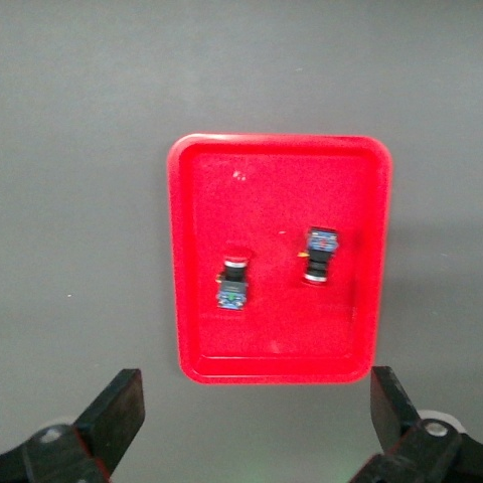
Is the red buttons at x=230, y=286 right of the gripper or left of it? Use a full sentence.
Answer:
Aligning the TCP with the red buttons at x=230, y=286 requires a shift to the left.
Is the separation between the red tray at x=280, y=190 and the tool tip below 14 centimetres? (yes/no)
Answer:
no
How far does the hand need to go straight ahead to be even with the red buttons at x=230, y=286? Use a full sentence.
Answer:
To be level with the red buttons at x=230, y=286, the gripper must still advance 34.3 centimetres.
